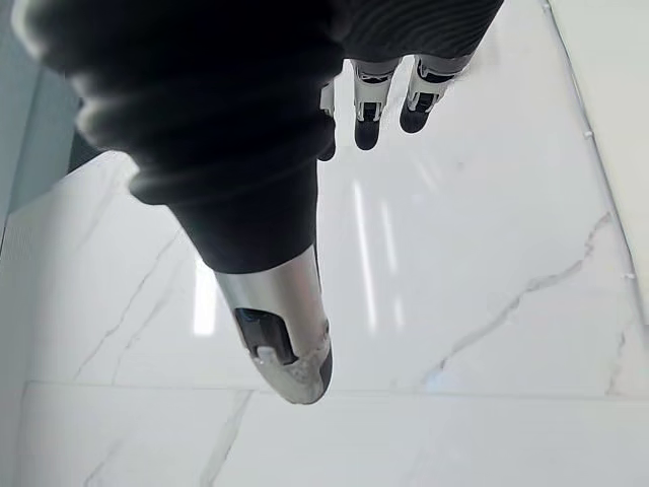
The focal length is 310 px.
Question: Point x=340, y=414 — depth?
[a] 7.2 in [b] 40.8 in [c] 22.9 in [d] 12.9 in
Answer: [c] 22.9 in

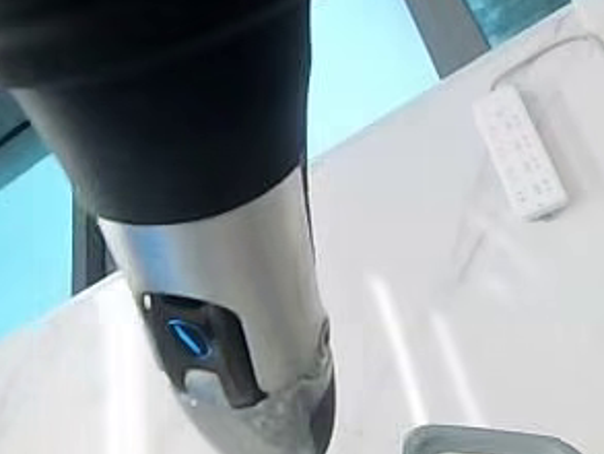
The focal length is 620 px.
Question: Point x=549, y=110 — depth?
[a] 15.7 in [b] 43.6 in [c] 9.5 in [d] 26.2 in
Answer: [d] 26.2 in

